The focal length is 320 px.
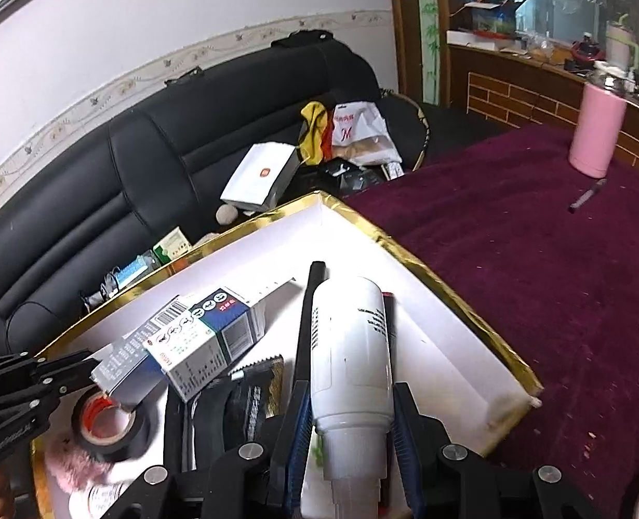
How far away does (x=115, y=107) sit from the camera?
0.883 metres

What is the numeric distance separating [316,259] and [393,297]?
71 millimetres

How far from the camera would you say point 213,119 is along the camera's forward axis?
93.1 centimetres

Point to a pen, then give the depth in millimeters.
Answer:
[587,195], 295 millimeters

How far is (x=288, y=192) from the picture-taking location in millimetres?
1006

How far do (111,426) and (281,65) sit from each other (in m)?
1.175

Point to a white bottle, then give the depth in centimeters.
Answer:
(353, 353), 10.4 centimeters

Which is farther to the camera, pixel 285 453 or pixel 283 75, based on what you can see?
pixel 283 75

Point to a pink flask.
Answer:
(596, 130)

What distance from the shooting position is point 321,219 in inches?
10.74

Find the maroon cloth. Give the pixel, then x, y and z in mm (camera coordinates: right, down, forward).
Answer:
[587,271], at (247, 1, 220)

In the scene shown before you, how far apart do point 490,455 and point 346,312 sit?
0.130 metres

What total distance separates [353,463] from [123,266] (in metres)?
0.980

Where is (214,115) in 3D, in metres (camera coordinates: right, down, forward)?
(-0.346, -0.479, 0.932)

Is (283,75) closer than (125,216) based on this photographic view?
No

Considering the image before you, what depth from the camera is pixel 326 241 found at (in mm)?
265

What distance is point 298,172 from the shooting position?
1052mm

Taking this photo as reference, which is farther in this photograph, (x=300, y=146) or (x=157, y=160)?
(x=300, y=146)

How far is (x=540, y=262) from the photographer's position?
23.7cm

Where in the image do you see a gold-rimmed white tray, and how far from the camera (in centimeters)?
(462, 307), 17.3 centimeters

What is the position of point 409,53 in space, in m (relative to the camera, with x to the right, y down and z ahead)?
(0.385, -0.996, 1.235)

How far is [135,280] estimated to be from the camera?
2.568 ft
